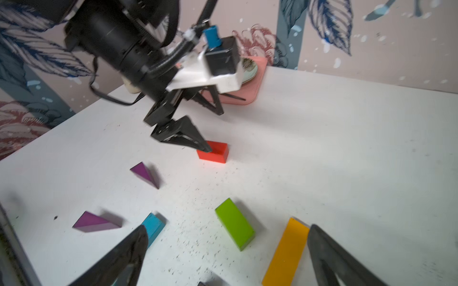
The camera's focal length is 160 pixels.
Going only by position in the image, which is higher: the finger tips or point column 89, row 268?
The finger tips.
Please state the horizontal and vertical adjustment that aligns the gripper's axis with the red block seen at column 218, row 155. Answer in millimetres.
20 millimetres left; 78 millimetres down.
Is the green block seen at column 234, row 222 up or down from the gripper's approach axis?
Down.
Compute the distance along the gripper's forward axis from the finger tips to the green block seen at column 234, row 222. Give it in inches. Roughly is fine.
4 inches.
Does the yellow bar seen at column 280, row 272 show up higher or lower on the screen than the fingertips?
Lower.
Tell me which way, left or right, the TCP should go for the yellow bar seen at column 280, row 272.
Right.
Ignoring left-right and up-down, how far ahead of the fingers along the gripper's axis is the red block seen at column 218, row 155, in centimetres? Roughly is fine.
21 centimetres.
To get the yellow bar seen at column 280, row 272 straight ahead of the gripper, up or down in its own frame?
Down.
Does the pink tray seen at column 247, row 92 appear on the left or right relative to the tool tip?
Right.
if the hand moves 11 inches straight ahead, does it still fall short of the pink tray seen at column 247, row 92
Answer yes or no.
Yes.
